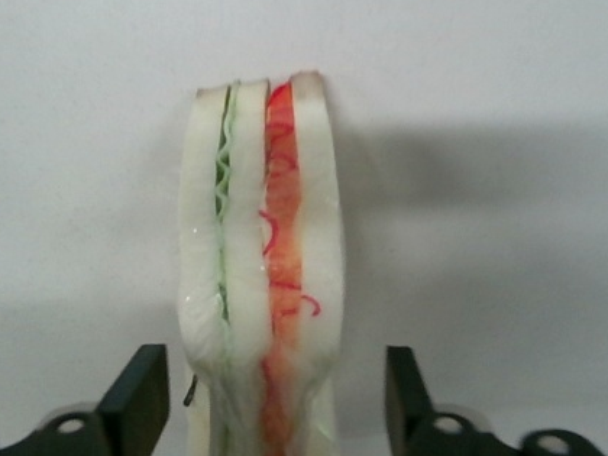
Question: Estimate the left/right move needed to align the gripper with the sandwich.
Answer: Left 4 millimetres.

